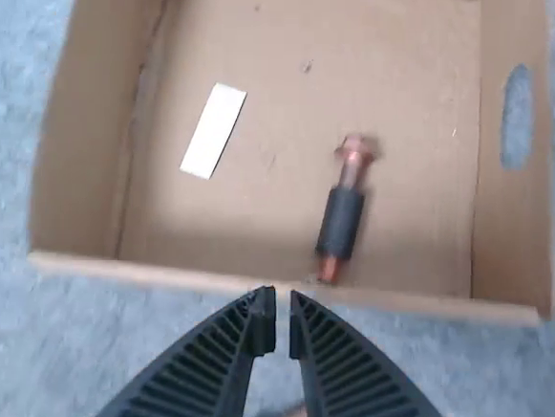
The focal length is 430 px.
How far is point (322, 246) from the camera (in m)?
0.210
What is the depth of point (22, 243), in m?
0.227
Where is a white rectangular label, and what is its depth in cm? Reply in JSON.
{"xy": [214, 143], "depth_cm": 23.1}
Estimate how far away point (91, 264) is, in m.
0.157
